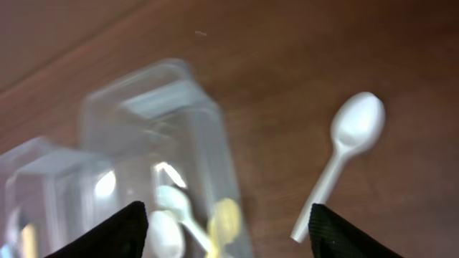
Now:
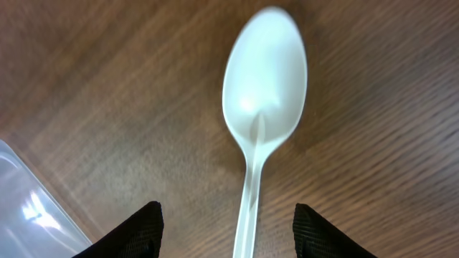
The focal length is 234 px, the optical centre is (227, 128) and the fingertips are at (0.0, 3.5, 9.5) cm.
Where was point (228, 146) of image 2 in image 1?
[326, 141]
